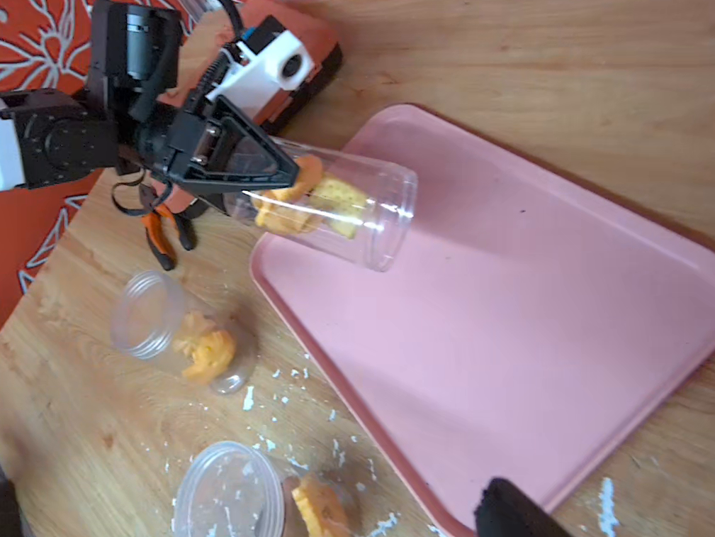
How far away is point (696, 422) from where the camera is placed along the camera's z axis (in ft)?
1.014

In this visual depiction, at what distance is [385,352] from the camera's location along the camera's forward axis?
0.388 metres

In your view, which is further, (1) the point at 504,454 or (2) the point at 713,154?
(2) the point at 713,154

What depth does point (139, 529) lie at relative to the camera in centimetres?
40.5

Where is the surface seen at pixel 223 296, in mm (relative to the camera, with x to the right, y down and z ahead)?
(-142, 27, 483)

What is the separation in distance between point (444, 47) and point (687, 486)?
15.19 inches

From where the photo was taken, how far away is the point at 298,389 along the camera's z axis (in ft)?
1.328

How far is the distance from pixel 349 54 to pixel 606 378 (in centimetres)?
41.4

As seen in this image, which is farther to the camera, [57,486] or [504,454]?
[57,486]

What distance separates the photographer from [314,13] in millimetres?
633

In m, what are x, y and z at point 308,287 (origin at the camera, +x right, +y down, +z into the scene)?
(-0.049, 0.016, 0.442)

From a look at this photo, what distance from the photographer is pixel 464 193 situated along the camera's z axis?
422mm

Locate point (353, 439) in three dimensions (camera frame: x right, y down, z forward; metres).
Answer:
(-0.007, 0.118, 0.371)

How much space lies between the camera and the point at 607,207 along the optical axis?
0.369 meters

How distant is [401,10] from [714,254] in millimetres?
389

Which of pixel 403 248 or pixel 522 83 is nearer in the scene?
pixel 403 248

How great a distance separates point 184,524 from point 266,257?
0.264 metres

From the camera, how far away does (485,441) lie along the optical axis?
338 millimetres

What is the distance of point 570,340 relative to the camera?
1.136ft

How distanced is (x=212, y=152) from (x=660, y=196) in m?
0.306

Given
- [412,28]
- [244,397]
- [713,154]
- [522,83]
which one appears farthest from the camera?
[412,28]

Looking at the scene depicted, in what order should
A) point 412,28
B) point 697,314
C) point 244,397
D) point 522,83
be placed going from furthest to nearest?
point 412,28, point 522,83, point 244,397, point 697,314

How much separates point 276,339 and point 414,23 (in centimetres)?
36.1
